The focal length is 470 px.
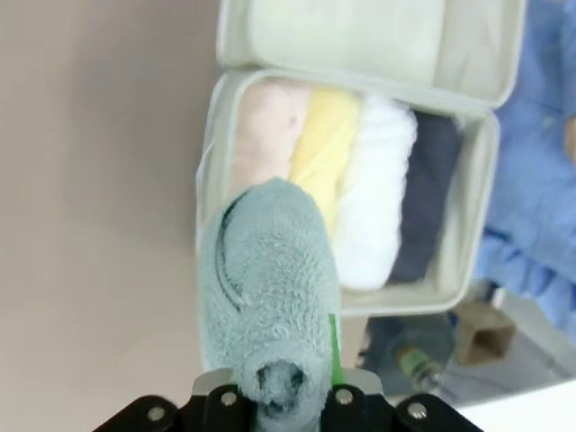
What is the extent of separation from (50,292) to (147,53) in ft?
0.988

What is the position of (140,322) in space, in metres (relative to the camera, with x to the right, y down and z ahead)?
(-0.183, 0.133, 0.561)

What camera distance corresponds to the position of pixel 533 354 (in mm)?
1674

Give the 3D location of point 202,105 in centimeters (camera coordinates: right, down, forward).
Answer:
(-9.3, -12.0, 50.2)

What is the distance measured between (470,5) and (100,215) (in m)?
0.494

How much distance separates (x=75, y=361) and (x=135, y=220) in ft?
0.696

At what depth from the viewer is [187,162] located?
51.8cm

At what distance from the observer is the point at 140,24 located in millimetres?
454

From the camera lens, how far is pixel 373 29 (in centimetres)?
52.1

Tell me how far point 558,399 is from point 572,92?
80.5cm

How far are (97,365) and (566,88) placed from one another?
26.65 inches

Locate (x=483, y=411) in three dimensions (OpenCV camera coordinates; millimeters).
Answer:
(397, 394, 848)

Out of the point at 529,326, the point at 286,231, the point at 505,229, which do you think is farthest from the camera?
the point at 529,326

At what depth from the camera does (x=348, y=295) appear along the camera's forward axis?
50.6cm

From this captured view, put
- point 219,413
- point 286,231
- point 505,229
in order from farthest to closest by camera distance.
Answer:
1. point 505,229
2. point 286,231
3. point 219,413

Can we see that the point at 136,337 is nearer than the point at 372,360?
Yes

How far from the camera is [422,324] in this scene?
139.6 centimetres

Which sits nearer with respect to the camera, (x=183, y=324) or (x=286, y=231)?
(x=286, y=231)

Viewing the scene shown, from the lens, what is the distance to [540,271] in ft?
1.959

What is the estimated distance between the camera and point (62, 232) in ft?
1.636

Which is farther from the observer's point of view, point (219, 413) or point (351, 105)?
point (351, 105)

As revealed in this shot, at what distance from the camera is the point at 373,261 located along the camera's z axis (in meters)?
0.507

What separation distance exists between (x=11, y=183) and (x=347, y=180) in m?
0.369
